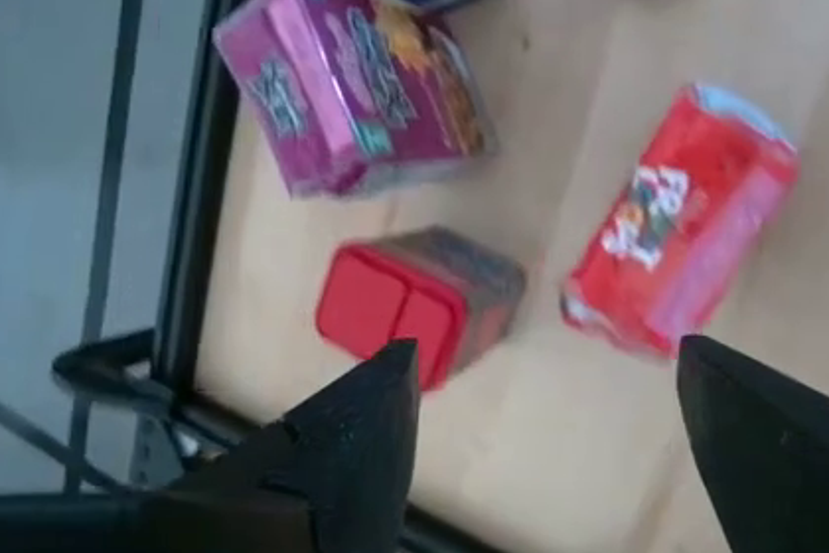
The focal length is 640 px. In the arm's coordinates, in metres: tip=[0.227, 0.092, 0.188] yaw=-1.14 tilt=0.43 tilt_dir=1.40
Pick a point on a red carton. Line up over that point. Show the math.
Red carton: at (679, 245)
Going straight down, the gripper lands at: (610, 295)
Offset right in the image: about 0.017 m
Offset up in the image: about 0.014 m
Image right, in the arm's axes = (cos(yaw), sin(yaw)) = (cos(-1.14), sin(-1.14)) = (0.418, -0.909)
Image up, in the arm's axes = (-sin(yaw), cos(yaw)) = (0.909, 0.418)
Move = offset right * image right + offset up * image up = 0.017 * (0.418, -0.909) + 0.014 * (0.909, 0.418) = (0.020, -0.010) m
New position = tip + move = (0.227, 0.092) + (0.020, -0.010) = (0.247, 0.082) m
Distance to move = sqrt(0.020^2 + (-0.010)^2) = 0.022 m
Lined up before moving (within 0.02 m)? 0.022 >= 0.02, so no
